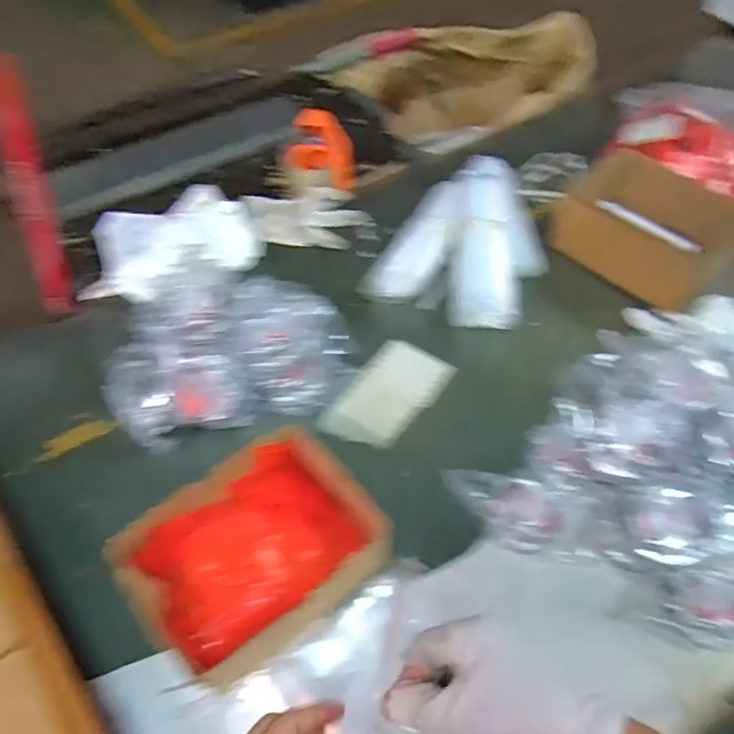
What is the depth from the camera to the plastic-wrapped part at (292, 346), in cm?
68.5
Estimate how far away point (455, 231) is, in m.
0.741
